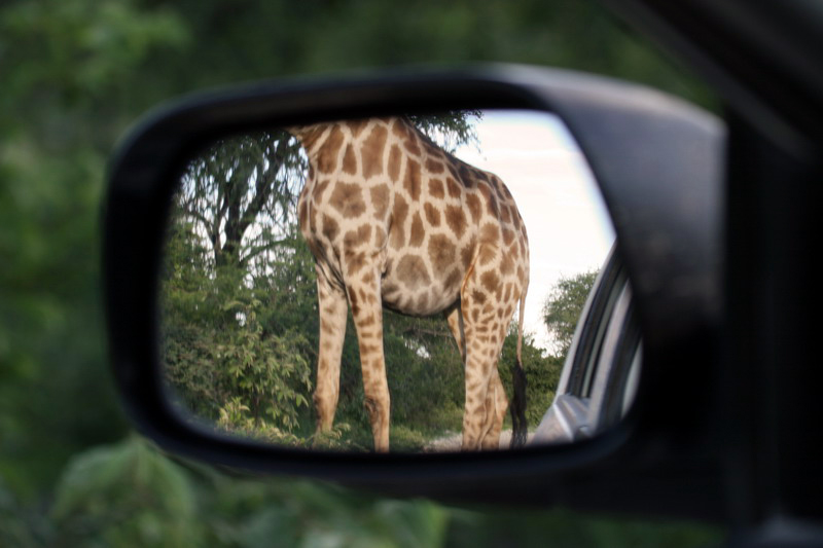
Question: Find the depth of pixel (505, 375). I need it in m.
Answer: Looks like 0.596 m.

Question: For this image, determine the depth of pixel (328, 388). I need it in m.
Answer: Roughly 0.626 m.

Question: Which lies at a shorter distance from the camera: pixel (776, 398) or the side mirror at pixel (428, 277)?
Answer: Going with pixel (776, 398).

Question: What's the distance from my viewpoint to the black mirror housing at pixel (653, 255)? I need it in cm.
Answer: The camera is 53.5 cm from the black mirror housing at pixel (653, 255).

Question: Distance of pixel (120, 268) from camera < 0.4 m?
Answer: no

